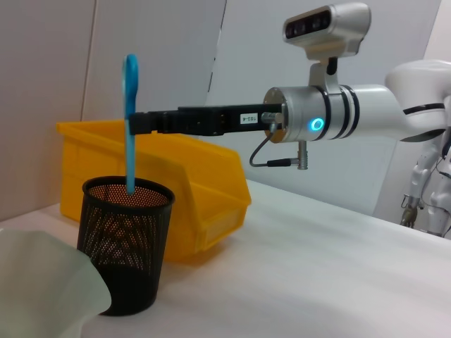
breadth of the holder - 76 mm
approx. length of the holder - 114 mm
